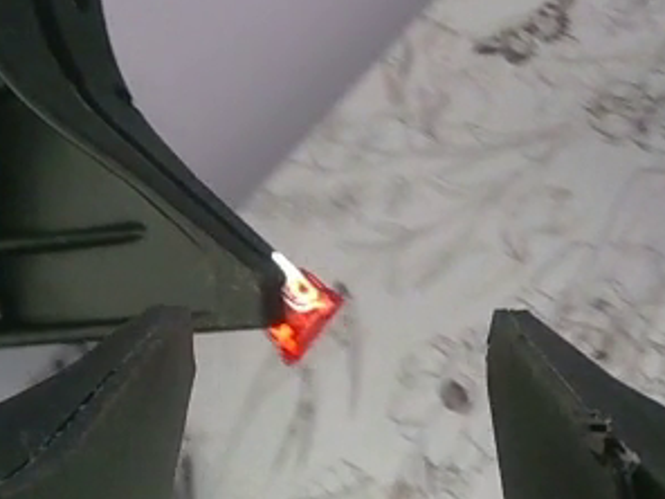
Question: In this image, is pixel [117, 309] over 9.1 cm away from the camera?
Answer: yes

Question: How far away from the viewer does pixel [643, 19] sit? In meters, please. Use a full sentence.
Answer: Pixel [643, 19] has a depth from the camera of 0.550 m.

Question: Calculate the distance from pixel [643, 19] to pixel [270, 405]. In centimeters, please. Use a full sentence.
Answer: Taking depth into account, pixel [643, 19] and pixel [270, 405] are 34.6 cm apart.

